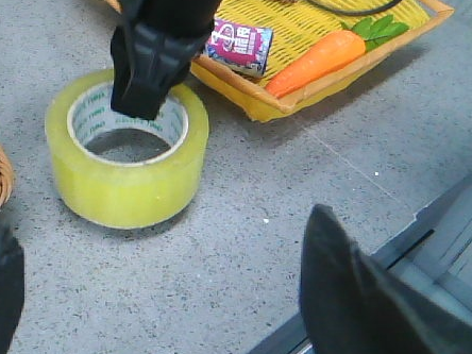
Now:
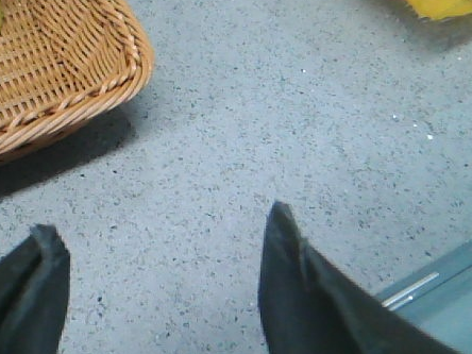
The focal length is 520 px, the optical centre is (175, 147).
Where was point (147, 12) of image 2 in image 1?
[18, 131]
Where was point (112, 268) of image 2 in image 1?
out of view
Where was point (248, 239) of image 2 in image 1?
[113, 333]
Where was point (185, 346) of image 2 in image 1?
out of view
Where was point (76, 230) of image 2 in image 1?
out of view
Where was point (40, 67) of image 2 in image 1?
out of view
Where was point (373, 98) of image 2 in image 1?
[219, 191]
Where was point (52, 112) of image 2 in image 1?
out of view
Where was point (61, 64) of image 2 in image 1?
out of view
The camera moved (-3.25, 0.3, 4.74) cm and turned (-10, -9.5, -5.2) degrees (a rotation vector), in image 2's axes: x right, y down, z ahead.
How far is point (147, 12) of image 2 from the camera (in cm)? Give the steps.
Match in image 1: (18, 131)
Lens distortion: small
Corrected for the turn = (18, 131) rotated by (10, 9.5, 5.2) degrees = (112, 31)
Shift in x = 112 − 147 = -35 px
Pixels from centre = 112 − 175 = -63 px
Depth = (focal length × move right − pixels from centre × move ahead) ÷ shift = (520 × (-3.25) − (-63) × 4.74) ÷ (-35) = (-1690 − (-298.62)) ÷ (-35) = -1391.38 ÷ (-35) = 39.8 cm
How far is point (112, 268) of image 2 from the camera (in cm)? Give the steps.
Match in image 1: out of view, so can't triangulate
Depth ≈ 28.5 cm
